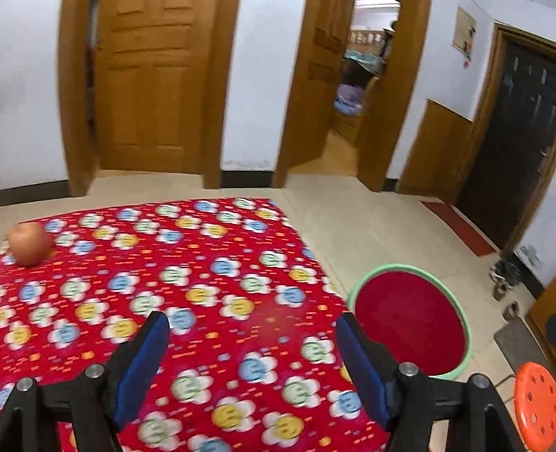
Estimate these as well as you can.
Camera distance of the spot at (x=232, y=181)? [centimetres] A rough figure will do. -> 170 cm
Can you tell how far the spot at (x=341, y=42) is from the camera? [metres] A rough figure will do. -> 1.87 m
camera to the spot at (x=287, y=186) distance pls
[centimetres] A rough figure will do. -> 189 cm
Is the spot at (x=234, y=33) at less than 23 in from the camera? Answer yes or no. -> no
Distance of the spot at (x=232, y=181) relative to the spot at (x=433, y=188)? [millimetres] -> 1950 mm
